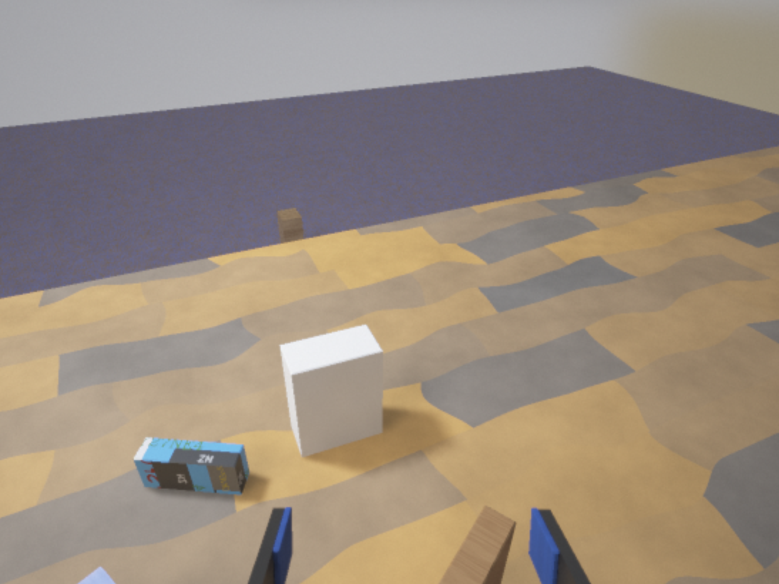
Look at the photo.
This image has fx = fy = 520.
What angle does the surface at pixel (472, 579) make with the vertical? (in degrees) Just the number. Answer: 90
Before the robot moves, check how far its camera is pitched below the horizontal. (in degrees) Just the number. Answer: 34
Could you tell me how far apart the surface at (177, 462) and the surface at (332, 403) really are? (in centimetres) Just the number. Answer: 10.3
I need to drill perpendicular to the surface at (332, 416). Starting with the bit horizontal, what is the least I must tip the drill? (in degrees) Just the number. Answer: 0
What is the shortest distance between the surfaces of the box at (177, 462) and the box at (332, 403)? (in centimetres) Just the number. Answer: 3.6
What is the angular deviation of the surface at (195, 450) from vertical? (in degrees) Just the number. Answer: 90
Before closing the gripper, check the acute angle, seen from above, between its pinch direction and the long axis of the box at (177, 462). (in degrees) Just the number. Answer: 5
